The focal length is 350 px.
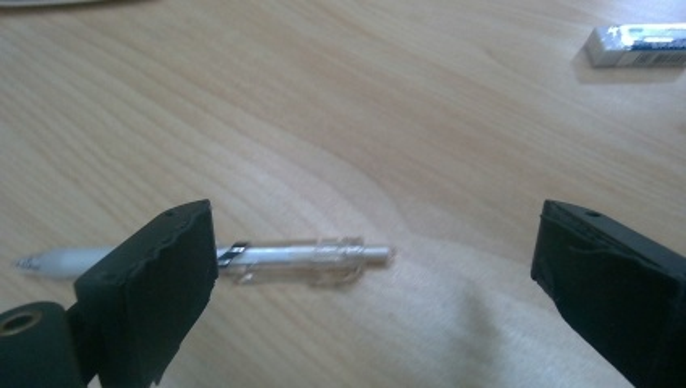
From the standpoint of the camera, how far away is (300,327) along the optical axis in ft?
0.412

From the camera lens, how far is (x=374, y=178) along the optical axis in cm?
15.3

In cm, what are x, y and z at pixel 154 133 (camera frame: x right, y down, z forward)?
(-9.4, -3.0, 17.4)

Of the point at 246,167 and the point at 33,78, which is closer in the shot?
the point at 246,167

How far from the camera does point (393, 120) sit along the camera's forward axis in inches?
6.56

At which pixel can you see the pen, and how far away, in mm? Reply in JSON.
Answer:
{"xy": [300, 259], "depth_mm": 129}

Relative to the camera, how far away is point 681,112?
156 mm

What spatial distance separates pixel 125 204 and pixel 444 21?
0.189 m

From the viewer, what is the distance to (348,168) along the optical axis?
6.13 inches

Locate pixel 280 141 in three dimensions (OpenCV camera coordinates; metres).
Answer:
(-0.029, -0.025, 0.166)

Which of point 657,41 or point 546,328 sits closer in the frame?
point 546,328

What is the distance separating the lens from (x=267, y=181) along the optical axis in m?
0.156

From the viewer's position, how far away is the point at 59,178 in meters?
0.166

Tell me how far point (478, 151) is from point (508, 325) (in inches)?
2.87

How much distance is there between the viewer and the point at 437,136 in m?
0.160

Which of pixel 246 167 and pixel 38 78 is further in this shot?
pixel 38 78

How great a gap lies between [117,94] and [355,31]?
135 mm

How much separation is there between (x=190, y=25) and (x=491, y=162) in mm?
191
